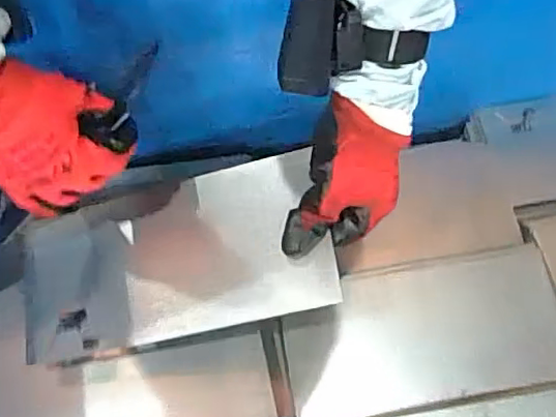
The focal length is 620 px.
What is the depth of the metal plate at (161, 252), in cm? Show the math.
Edges: (25, 320), (333, 246)
True size ≈ 24.2 cm
Size in pixels = sqrt((333 - 25)^2 + (320 - 246)^2) = 317 px
Depth = focal length * true size / size in pixels = 620 * 24.2 / 317 = 47.3 cm
